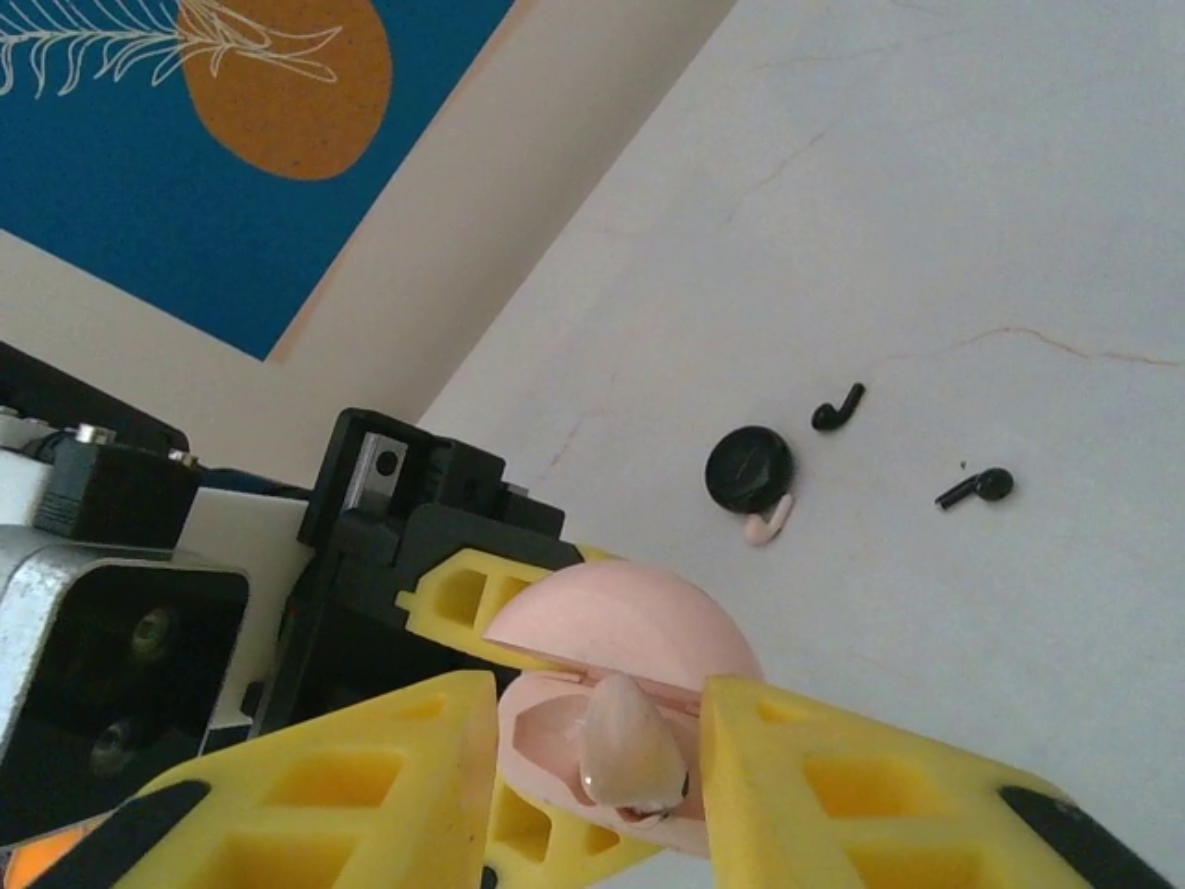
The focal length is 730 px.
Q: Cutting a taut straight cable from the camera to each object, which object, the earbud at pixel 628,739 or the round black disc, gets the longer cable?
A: The round black disc
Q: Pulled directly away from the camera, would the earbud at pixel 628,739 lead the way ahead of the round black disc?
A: No
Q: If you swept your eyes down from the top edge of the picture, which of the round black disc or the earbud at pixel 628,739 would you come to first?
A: The round black disc
